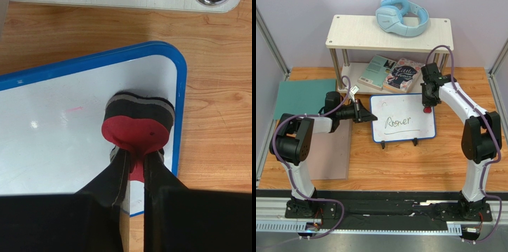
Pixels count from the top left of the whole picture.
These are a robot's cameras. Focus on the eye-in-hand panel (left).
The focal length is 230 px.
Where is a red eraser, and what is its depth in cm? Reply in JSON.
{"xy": [139, 124], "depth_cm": 11.6}
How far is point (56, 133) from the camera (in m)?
0.149
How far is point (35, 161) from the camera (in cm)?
16.1
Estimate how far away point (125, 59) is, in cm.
11.9
